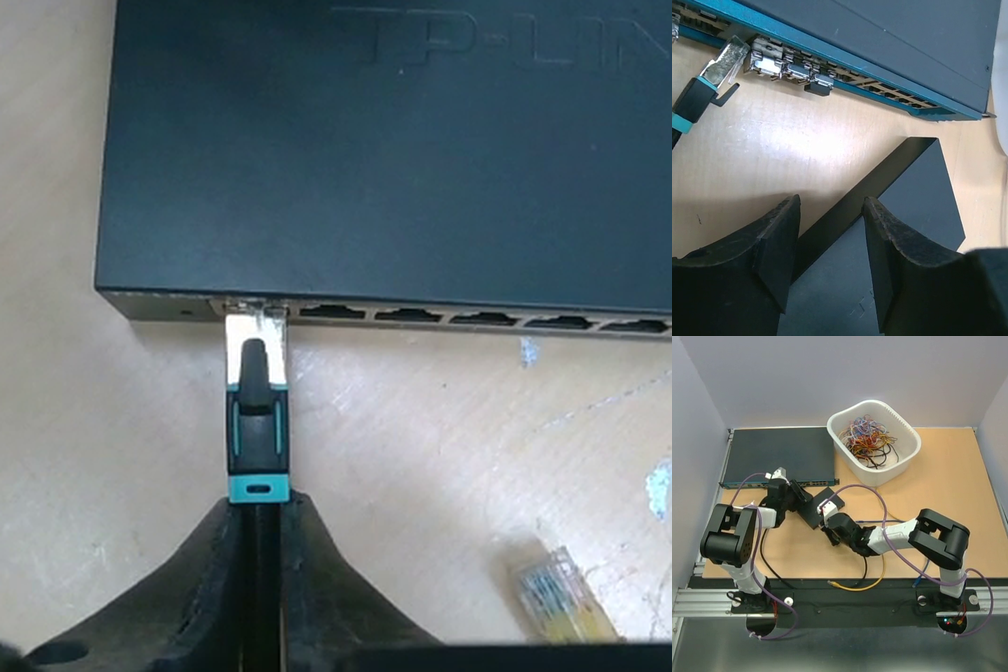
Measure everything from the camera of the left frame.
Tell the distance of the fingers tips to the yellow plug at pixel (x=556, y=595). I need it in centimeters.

5.9 cm

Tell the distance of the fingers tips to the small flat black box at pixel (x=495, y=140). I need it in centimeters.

8.2 cm

